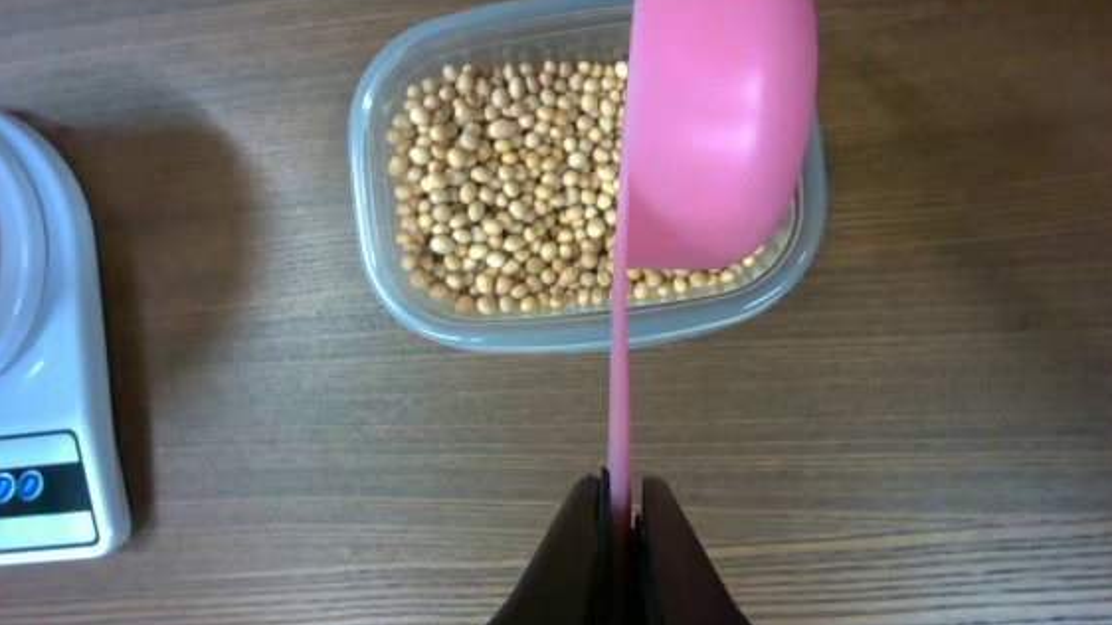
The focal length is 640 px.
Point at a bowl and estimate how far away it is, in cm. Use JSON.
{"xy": [570, 24], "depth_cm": 22.5}
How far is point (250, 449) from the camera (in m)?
0.30
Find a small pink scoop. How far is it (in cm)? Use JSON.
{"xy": [723, 38], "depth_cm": 10.3}
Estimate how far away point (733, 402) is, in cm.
28.2
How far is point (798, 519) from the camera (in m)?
0.28
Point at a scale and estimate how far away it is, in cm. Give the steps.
Location: (64, 521)
Edge pixels: (63, 163), (63, 558)
Apparent span = 558 - 163 = 395 px
Actual span: about 18.3 cm
Distance = focal length * actual span / apparent span = 640 * 18.3 / 395 = 29.7 cm
